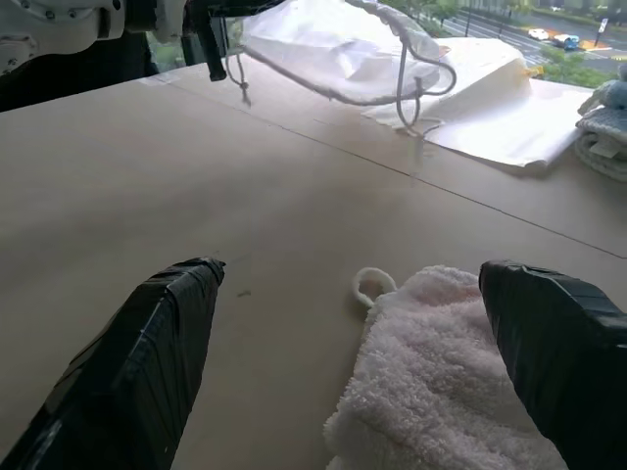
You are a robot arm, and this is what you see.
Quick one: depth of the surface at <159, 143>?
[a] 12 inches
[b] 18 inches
[b] 18 inches
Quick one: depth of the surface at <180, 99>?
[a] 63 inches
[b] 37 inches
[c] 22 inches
[c] 22 inches
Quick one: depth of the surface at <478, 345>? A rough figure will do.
6 inches
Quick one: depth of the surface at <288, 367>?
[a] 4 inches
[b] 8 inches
[b] 8 inches
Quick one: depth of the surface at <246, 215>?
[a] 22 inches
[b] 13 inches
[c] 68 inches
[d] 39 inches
[b] 13 inches
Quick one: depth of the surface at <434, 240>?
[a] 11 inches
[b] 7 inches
[a] 11 inches
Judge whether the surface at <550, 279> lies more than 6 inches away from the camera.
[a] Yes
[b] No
[b] No
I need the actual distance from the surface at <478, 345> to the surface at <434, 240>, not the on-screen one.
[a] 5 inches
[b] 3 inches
[a] 5 inches
